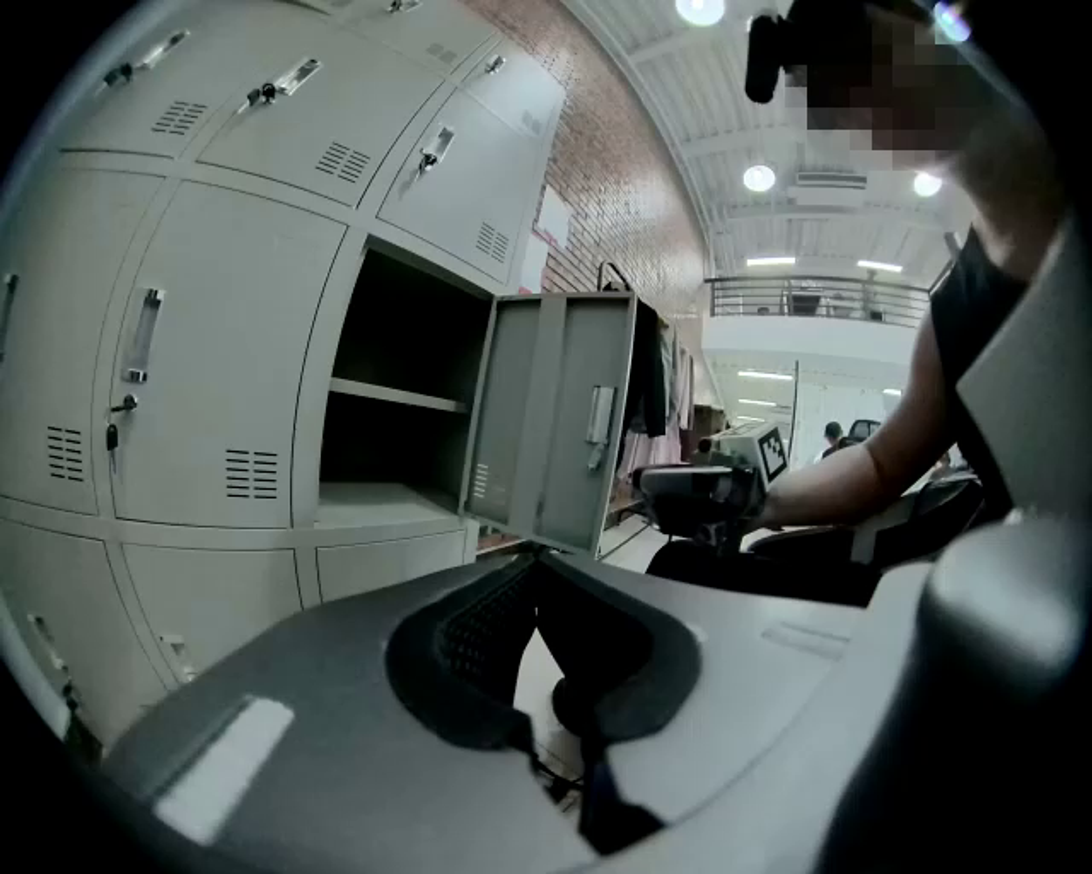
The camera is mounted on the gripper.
> Let me know the length of the open door.
Options: 0.197 m | 0.433 m | 2.092 m | 0.952 m
0.433 m
> distance camera the open door
Options: 0.089 m | 0.191 m | 0.041 m | 0.412 m
0.412 m
